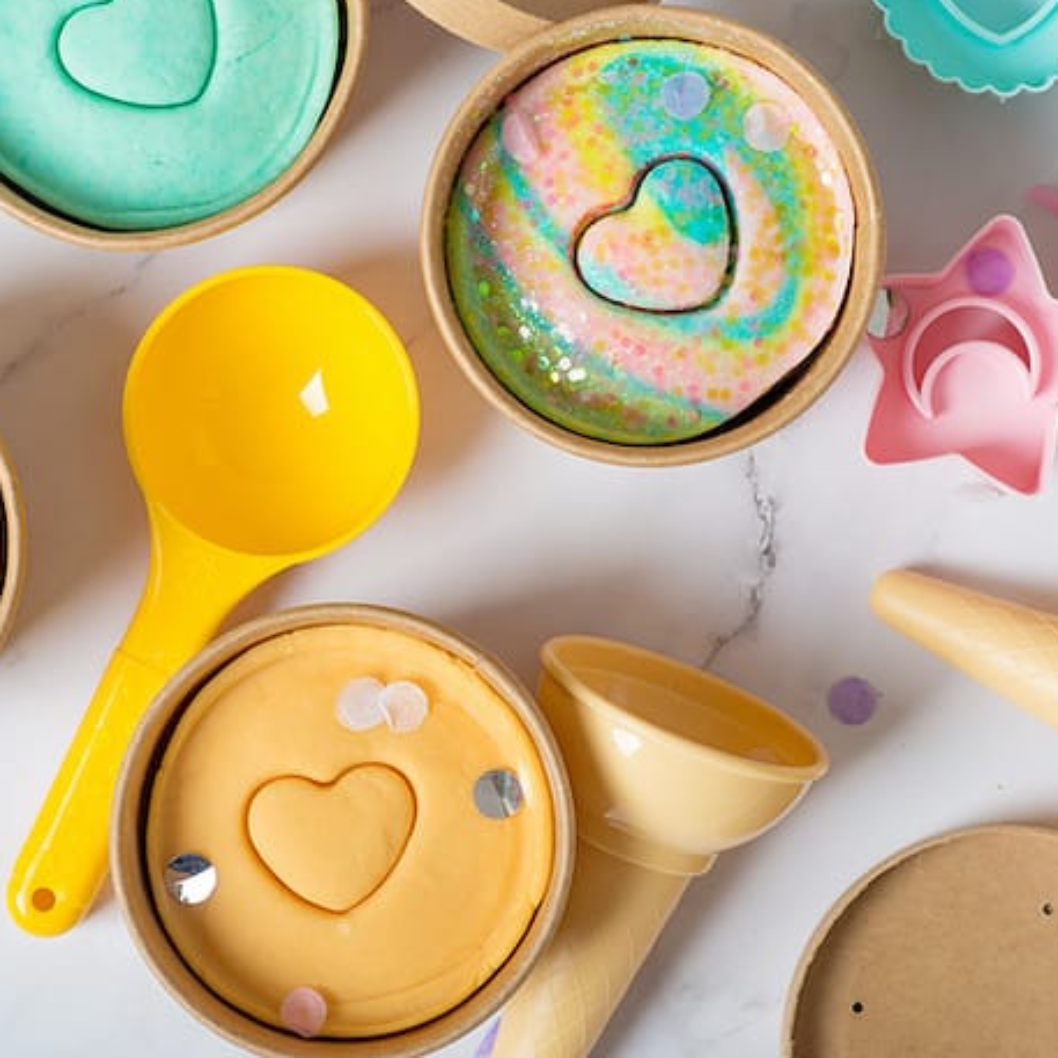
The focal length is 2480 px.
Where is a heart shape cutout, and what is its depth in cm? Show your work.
Position in the image: (334, 832)
Opposite edges: (258, 850), (415, 813)
Size in the image = sqrt((415 - 258)**2 + (850 - 813)**2) = 161 px
Physical size ~ 3.2 cm
Distance from the camera = focal length * physical size / size in the image = 2480 * 3.2 / 161 = 49.3 cm
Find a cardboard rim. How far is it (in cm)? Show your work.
Position in the image: (753, 52)
Opposite edges: (498, 65), (827, 385)
Size in the image = sqrt((827 - 498)**2 + (385 - 65)**2) = 459 px
Physical size ~ 9.0 cm
Distance from the camera = focal length * physical size / size in the image = 2480 * 9.0 / 459 = 48.6 cm
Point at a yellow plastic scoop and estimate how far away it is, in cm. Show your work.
Position in the image: (223, 512)
Opposite edges: (24, 929), (334, 281)
Size in the image = sqrt((334 - 24)**2 + (929 - 281)**2) = 718 px
Physical size ~ 15.1 cm
Distance from the camera = focal length * physical size / size in the image = 2480 * 15.1 / 718 = 52.2 cm
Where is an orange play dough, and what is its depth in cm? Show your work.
Position in the image: (346, 834)
Opposite edges: (225, 667), (471, 992)
Size in the image = sqrt((471 - 225)**2 + (992 - 667)**2) = 408 px
Physical size ~ 8.2 cm
Distance from the camera = focal length * physical size / size in the image = 2480 * 8.2 / 408 = 49.8 cm
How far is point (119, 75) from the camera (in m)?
0.494
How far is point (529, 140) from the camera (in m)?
0.496
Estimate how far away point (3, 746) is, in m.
0.527
